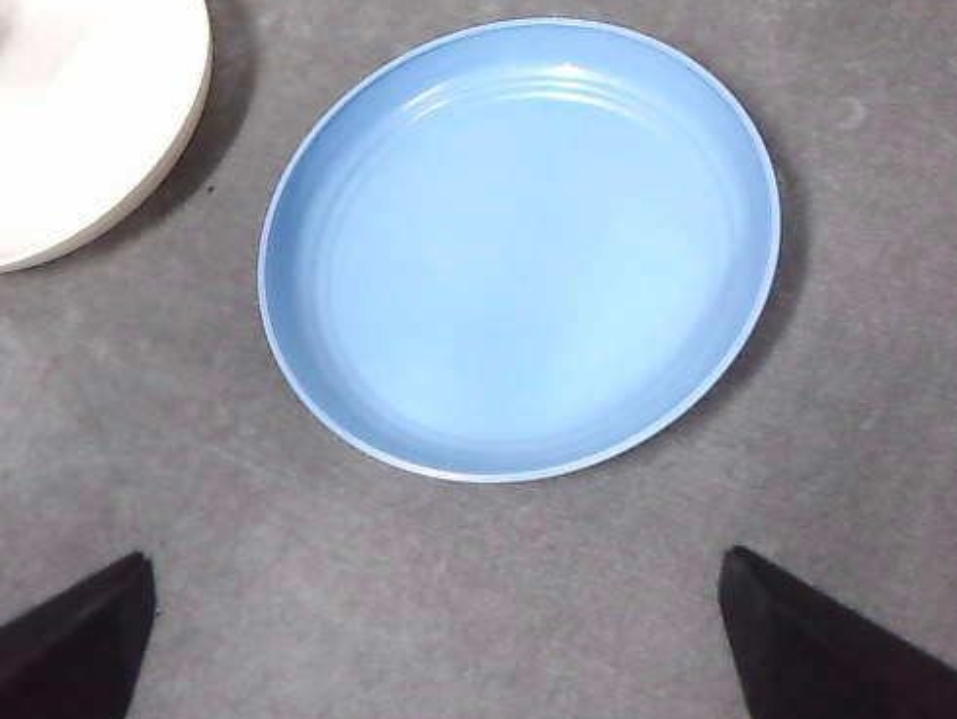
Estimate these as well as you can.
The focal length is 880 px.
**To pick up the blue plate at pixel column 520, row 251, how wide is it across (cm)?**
That'd be about 19.7 cm.

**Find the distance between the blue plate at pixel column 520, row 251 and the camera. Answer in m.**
Looks like 0.355 m.

